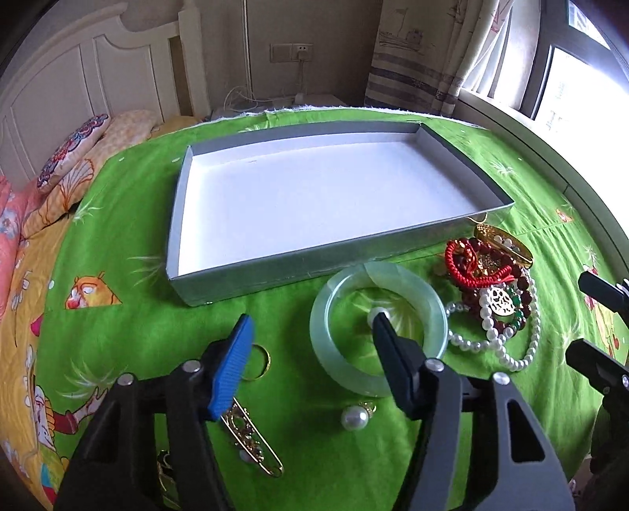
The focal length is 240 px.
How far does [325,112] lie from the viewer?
330mm

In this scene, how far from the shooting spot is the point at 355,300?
14.5 centimetres

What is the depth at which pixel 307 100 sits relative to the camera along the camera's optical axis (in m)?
0.798

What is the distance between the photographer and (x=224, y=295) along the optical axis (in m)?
0.135

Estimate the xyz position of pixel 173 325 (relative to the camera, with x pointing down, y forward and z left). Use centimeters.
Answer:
(4.1, 12.8, 8.6)

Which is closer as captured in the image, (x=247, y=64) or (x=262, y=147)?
(x=262, y=147)

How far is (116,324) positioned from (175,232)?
0.262 feet

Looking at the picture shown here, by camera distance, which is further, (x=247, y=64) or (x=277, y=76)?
(x=277, y=76)

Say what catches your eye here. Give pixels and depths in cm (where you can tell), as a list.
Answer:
- empty grey tray [275, 271]: 13.3 cm
- pale green jade bangle [334, 366]
- gold hair clip [252, 436]: 9.5 cm
- gold ring [263, 362]
- pearl earring [355, 418]: 9.6 cm

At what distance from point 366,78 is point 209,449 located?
1.221 m

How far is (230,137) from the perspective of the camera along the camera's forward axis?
0.219 meters

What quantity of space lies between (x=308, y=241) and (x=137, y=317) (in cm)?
13.3

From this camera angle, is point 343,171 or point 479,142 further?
point 479,142

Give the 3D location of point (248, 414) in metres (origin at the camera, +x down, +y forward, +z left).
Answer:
(0.079, 0.102, 0.033)

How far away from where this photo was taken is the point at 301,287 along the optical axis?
0.149m

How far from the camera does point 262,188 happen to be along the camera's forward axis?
0.672 ft

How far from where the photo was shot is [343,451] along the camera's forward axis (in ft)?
0.303

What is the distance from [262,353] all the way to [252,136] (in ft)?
0.694
